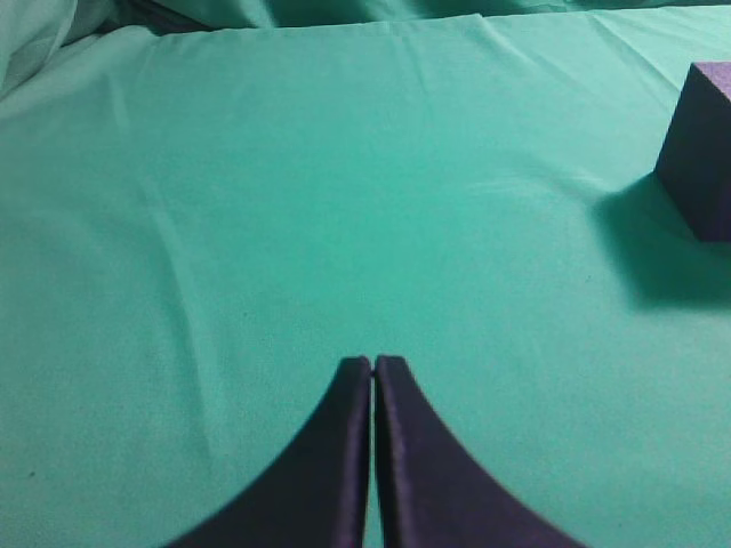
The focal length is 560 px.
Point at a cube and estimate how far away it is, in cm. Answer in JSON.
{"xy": [699, 148], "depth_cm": 33.2}
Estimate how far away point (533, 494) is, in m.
0.226
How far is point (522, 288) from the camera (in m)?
0.312
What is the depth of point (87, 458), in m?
0.256
